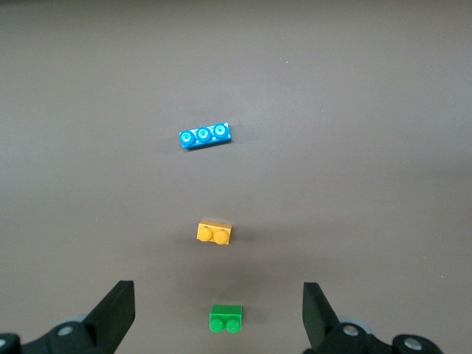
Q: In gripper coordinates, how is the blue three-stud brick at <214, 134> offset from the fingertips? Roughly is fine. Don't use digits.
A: left: four centimetres / up: eleven centimetres / forward: thirty-eight centimetres
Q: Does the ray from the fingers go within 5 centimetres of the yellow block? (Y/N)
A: N
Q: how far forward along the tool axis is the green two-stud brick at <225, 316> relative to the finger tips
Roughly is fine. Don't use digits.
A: thirty-seven centimetres
